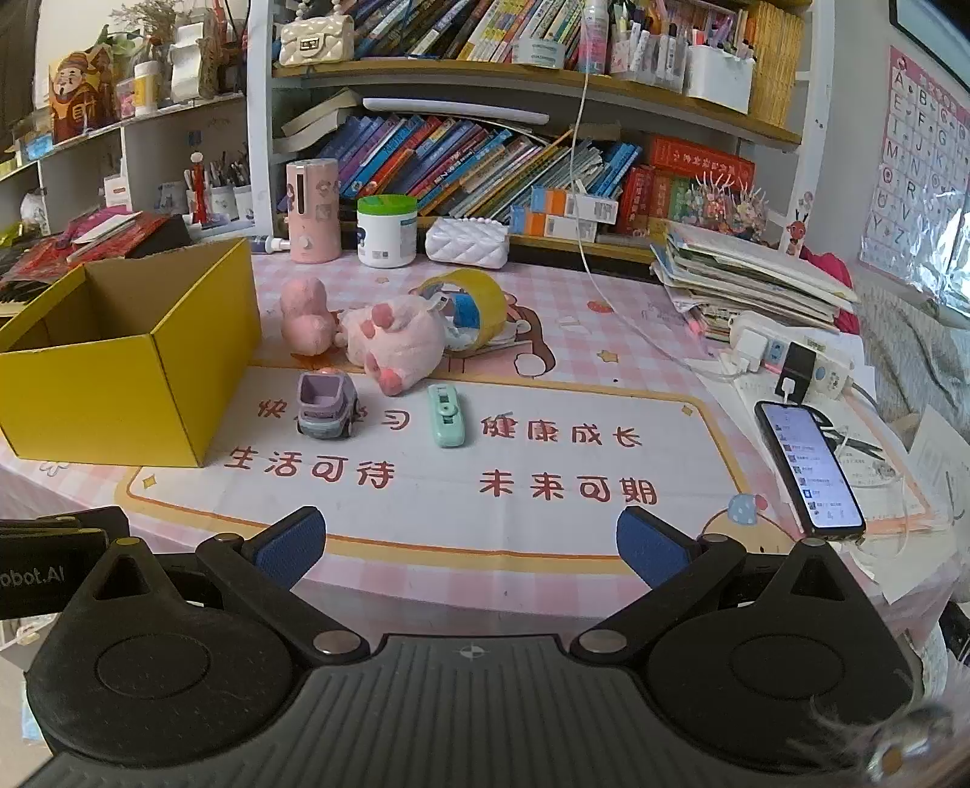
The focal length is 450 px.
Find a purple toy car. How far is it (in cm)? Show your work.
Position in the image: (325, 407)
Edge pixels: (327, 373), (327, 439)
Size in pixels = 439 - 373 = 66 px
Actual size ≈ 5.3 cm
Distance = focal length × actual size / size in pixels = 450 × 5.3 / 66 = 36.1 cm
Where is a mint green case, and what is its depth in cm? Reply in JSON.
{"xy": [447, 416], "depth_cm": 36.9}
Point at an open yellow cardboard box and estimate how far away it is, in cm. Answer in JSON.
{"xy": [122, 388], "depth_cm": 26.1}
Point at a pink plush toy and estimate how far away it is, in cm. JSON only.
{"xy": [388, 340], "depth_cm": 39.1}
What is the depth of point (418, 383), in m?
0.431
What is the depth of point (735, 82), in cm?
49.9
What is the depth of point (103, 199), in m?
0.859
